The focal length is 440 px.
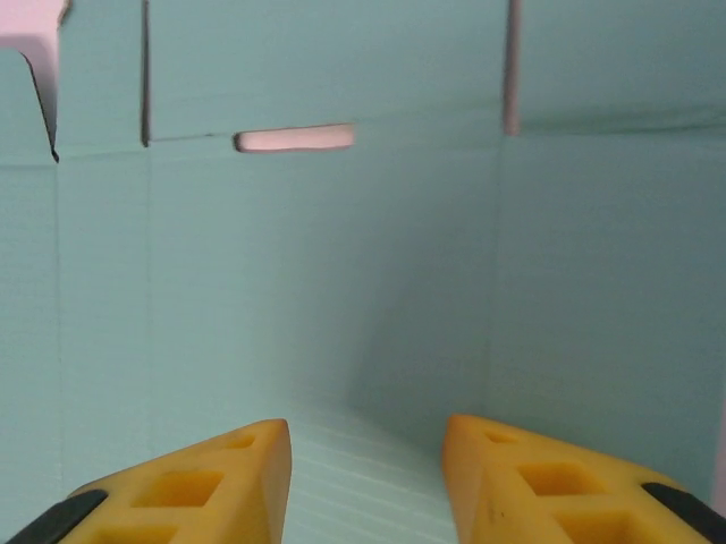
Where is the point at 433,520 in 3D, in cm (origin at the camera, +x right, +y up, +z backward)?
(1.5, -5.5, -9.6)

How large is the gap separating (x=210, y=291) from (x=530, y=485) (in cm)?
9.0

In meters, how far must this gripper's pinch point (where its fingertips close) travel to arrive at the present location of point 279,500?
0.021

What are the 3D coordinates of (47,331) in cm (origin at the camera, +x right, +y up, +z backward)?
(-11.2, -2.1, -15.4)

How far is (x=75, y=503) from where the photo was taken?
0.202 feet

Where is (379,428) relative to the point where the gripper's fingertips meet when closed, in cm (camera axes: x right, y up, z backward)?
(0.2, 0.0, -0.7)

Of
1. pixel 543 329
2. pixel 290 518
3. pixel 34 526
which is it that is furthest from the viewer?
pixel 290 518

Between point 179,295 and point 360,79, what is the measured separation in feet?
0.251

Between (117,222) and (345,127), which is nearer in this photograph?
(345,127)

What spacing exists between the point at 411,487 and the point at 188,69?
4.76 inches

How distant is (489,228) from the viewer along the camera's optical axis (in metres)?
0.088

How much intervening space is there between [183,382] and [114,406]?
0.109 ft

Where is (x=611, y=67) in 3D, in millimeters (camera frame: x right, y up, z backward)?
(44, 36, -78)

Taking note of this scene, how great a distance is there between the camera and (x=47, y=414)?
0.156 m

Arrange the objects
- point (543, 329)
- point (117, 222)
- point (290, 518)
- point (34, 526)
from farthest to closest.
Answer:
point (117, 222)
point (290, 518)
point (543, 329)
point (34, 526)

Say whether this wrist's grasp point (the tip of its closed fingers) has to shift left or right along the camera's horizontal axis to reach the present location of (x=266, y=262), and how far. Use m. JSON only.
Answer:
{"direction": "left", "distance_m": 0.026}

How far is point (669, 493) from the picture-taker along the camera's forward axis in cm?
6.2

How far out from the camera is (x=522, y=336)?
0.087m

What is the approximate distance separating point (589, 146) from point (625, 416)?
0.162 feet

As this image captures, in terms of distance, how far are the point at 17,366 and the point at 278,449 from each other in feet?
0.454

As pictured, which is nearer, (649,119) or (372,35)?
(649,119)

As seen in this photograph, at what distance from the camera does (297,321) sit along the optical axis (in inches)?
4.29

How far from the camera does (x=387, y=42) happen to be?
9.6 cm

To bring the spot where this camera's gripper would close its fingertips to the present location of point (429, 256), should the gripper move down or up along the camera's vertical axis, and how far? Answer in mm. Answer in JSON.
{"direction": "up", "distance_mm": 39}

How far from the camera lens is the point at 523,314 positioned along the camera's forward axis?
0.086 metres

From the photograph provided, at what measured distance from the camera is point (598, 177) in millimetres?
80
